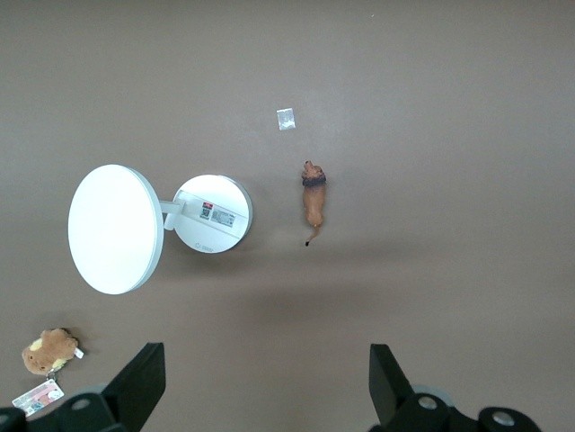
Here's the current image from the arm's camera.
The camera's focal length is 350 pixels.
From point (413,356), how far is point (191,281) (cm)? Leave out the unit.
38.0
the depth at point (65,274) (cm)? Leave out the unit.
57.4
what's the real distance point (2,177) to point (223,342)
Report lengths in cm. Leave out the unit.
44.7
Please report the distance between the lens and point (191,281). Report lengths in cm. Leave out the unit.
56.4
